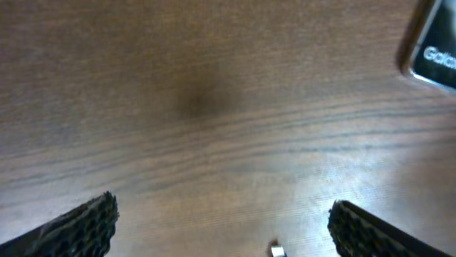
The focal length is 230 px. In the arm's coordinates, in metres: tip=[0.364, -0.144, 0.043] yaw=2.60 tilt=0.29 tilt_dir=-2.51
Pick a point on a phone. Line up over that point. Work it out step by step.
Phone: at (428, 65)
Where the gripper would land: (217, 168)
Offset right in the picture ≈ 0.128 m
Offset up in the picture ≈ 0.064 m
Picture right, in the arm's axes = (cos(yaw), sin(yaw)) = (cos(2.60), sin(2.60)) = (-0.857, 0.516)
Picture up, in the arm's axes = (-sin(yaw), cos(yaw)) = (-0.516, -0.857)
Move = offset right × picture right + offset up × picture up = 0.128 × (-0.857, 0.516) + 0.064 × (-0.516, -0.857) = (-0.143, 0.011) m
Goal = tip + move = (0.364, -0.144) + (-0.143, 0.011) = (0.221, -0.133) m
Distance to move = √((-0.143)² + 0.011²) = 0.143 m
Lined up already (within 0.02 m)? 0.143 ≥ 0.02, so no
